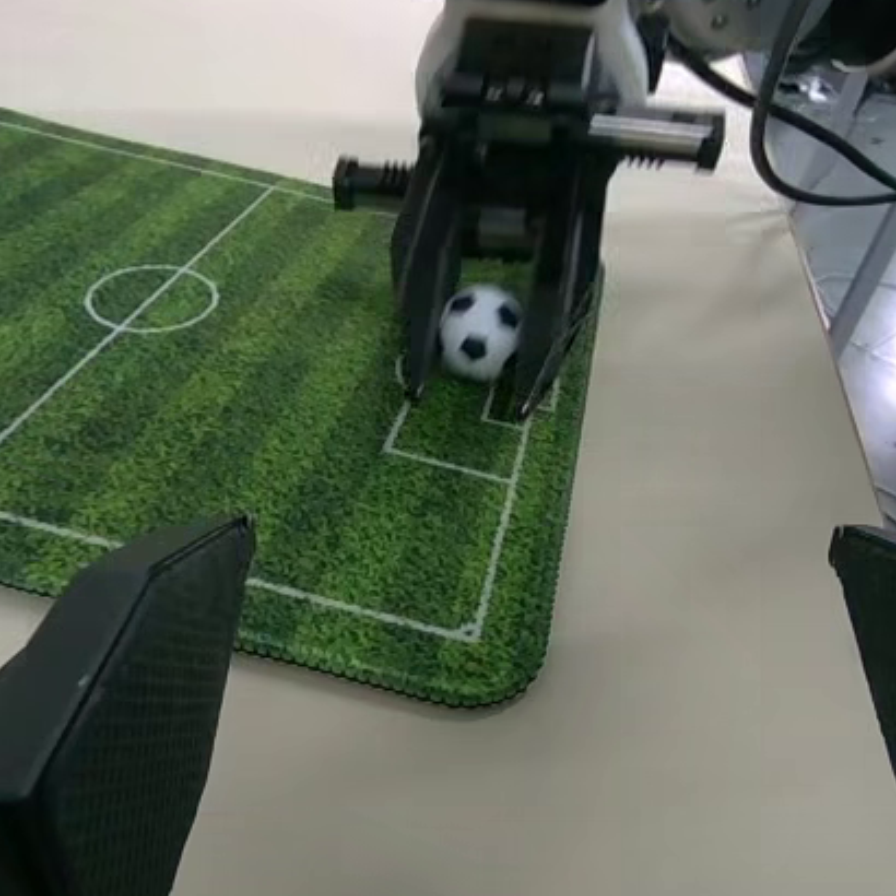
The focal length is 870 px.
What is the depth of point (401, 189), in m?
0.25
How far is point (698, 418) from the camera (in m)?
0.22
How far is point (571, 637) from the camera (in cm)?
15.8
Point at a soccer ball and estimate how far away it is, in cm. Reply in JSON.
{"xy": [484, 315], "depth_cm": 21.3}
